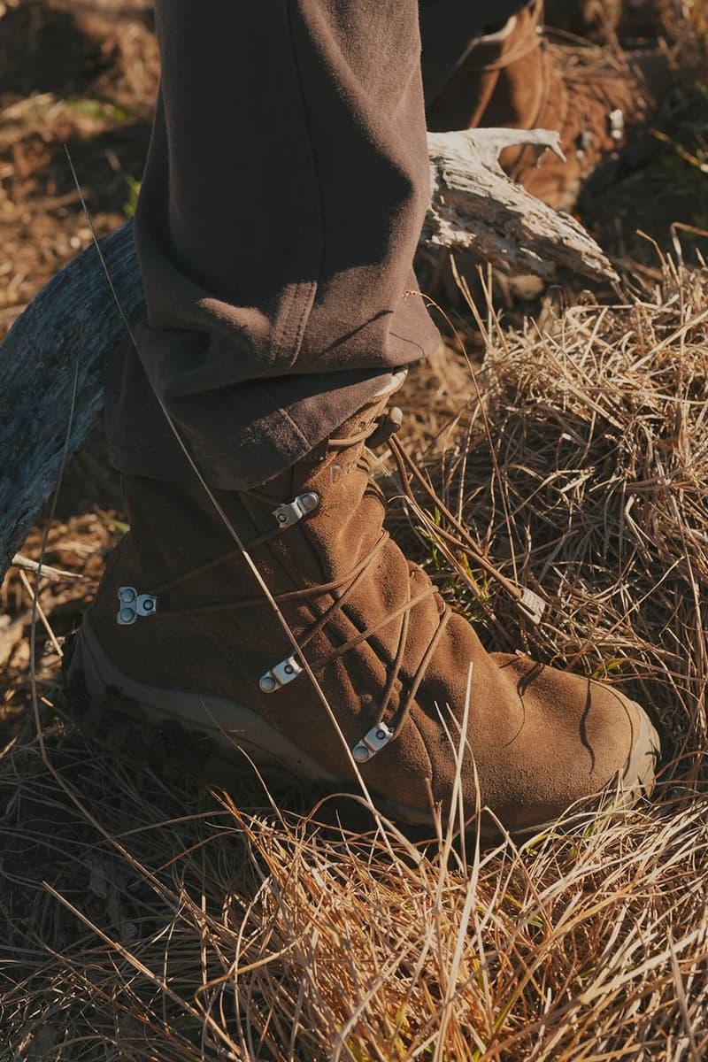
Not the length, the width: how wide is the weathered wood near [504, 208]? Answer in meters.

Just about 0.084m.

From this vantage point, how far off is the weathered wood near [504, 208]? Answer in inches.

I'd say 32.5in.

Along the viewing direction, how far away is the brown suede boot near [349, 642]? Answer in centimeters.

Approximately 71.2cm.

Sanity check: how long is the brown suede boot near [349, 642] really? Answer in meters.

Around 0.288m, longest side.

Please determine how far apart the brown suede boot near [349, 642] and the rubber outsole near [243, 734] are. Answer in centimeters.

About 7.4cm.

